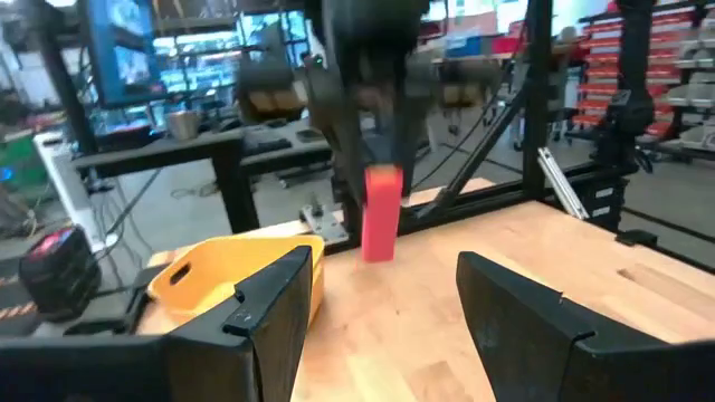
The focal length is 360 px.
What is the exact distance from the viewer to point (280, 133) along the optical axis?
125.9 cm

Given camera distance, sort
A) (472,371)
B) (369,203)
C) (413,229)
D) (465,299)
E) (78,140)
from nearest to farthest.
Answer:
(465,299), (369,203), (472,371), (413,229), (78,140)

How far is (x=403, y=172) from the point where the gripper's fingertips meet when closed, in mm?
159

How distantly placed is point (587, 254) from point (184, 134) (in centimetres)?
101.5

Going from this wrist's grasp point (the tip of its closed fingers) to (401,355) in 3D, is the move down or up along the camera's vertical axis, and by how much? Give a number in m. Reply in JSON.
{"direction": "down", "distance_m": 0.146}

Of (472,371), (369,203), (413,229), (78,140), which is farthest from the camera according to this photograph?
(78,140)

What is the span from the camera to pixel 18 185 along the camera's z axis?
3.47 m

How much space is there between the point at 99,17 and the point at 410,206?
905mm

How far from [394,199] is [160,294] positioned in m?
0.38

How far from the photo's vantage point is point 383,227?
0.27m

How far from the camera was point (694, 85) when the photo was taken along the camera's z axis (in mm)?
2796

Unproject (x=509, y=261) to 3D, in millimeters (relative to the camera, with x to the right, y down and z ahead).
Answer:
(221, 85, 534)

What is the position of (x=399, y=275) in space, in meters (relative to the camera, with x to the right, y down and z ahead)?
(0.058, 0.105, 0.537)

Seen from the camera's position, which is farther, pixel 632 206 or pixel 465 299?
pixel 632 206

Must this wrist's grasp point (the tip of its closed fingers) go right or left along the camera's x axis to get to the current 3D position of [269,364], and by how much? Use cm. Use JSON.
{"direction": "left", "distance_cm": 2.7}

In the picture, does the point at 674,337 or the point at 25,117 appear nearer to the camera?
the point at 674,337

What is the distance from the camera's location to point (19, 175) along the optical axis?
3502 millimetres

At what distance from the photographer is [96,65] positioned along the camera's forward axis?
86.1 centimetres

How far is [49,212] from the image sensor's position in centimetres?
340.9

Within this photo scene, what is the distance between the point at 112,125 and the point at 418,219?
910mm

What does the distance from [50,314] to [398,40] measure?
7.991 ft

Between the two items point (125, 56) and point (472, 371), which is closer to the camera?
point (472, 371)

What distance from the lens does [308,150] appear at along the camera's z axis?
1117 mm

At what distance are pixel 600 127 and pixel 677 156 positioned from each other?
311.0 centimetres

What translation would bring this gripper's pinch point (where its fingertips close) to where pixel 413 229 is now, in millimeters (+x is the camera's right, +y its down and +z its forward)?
(87, 26, 548)

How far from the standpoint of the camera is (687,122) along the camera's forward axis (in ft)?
9.59

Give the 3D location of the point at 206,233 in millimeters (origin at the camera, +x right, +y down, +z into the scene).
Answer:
(-1139, 217, 2661)
